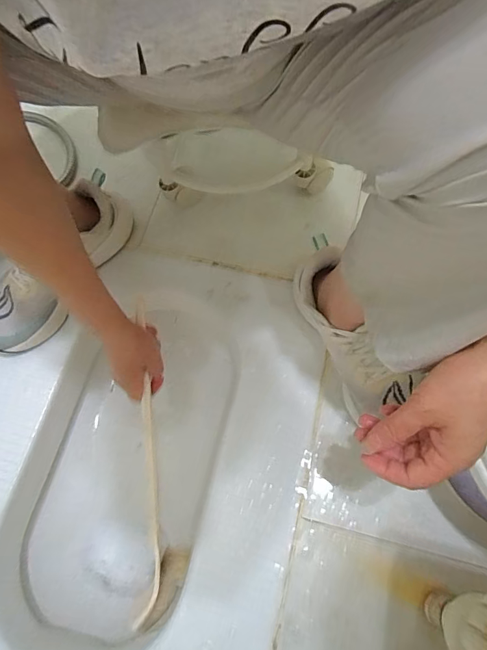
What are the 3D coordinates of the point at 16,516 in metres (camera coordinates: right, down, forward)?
(-0.278, 0.234, 0.509)

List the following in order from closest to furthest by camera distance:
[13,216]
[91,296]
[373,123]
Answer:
[373,123] → [13,216] → [91,296]

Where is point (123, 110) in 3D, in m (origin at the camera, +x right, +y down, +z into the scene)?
(-0.125, -0.224, 0.433)

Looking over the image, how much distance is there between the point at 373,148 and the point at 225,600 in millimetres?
459

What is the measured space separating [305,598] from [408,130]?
1.510ft

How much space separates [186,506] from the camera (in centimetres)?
57.2

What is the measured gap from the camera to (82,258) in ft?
1.299

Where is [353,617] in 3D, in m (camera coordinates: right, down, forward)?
(0.116, 0.307, 0.436)

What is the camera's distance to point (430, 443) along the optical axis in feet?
0.997

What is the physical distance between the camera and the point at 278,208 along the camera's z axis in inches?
25.25

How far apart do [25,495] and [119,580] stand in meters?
0.197

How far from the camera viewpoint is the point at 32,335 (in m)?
0.540

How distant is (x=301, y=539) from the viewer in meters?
0.469

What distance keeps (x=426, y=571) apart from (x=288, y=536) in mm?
148

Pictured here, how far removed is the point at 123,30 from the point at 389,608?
535 mm

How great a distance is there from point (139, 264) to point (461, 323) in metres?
0.460

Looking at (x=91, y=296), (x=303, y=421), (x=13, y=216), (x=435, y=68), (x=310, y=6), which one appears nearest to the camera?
(x=310, y=6)

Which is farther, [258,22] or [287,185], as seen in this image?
[287,185]

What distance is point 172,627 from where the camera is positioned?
442 mm

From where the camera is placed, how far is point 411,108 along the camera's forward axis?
18.4 centimetres

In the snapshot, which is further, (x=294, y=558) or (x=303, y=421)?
(x=303, y=421)

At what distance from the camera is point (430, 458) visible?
0.978ft

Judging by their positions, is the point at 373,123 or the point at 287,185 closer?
the point at 373,123
